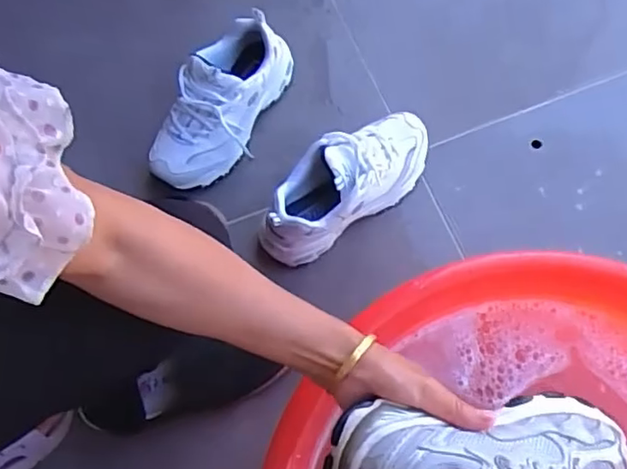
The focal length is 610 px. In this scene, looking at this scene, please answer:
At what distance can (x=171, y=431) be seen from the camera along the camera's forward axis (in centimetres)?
68.6

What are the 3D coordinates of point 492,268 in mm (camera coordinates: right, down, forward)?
(174, 33, 591)

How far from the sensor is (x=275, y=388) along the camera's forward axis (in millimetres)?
686

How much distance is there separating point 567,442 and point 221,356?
0.375 m

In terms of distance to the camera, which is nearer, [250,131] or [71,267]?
[71,267]

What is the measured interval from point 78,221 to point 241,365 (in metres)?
0.403

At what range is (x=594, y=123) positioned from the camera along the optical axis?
807 mm

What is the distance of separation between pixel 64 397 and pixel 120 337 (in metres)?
0.093

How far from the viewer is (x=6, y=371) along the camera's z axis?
2.206 ft

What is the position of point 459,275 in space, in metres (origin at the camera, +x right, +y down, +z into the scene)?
(0.142, 0.039, 0.588)

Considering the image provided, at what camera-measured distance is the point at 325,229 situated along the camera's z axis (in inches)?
27.51

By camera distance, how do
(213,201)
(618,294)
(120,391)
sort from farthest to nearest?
(213,201) → (120,391) → (618,294)

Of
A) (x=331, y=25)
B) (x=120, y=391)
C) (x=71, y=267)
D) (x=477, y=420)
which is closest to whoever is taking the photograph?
(x=71, y=267)

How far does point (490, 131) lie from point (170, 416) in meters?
0.542

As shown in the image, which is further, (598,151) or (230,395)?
(598,151)

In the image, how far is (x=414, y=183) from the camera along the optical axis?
768mm

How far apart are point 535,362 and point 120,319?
44.6cm

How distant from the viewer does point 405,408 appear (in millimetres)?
464

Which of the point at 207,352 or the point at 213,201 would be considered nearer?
the point at 207,352

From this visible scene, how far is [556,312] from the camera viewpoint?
2.066 feet

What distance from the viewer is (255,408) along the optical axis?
26.99 inches

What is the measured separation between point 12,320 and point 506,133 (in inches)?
25.37

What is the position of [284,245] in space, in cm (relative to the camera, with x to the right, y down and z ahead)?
(-3.4, 1.3, 71.1)
